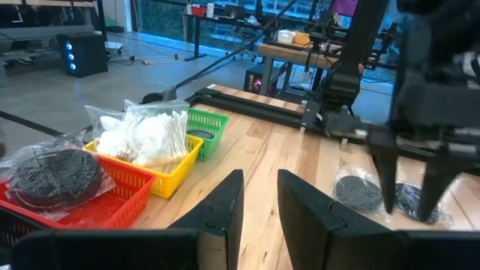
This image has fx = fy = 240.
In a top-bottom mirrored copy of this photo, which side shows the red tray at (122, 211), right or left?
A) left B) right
A) left
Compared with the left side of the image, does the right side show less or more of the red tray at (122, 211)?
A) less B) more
A) less
